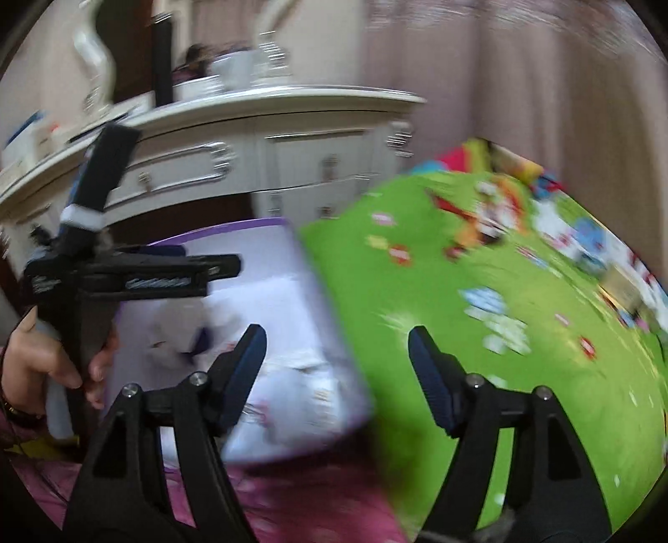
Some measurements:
- camera range to the spot at column 545, row 229: 41.3 cm
- range to the spot at column 505, row 140: 47.3 cm
- 3D distance between the spot at column 478, row 342 and the spot at column 388, row 377: 10.0 cm
- the spot at column 254, row 156 / the spot at column 465, row 322 distance: 43.6 cm
- camera range to the spot at column 254, row 156: 43.6 cm
- greater camera distance (the spot at column 465, row 322, the spot at column 495, row 120): The spot at column 495, row 120
- sensor-to-spot at column 388, row 377 distance: 18.7 cm
- sensor-to-spot at column 478, row 342 distance: 21.1 cm
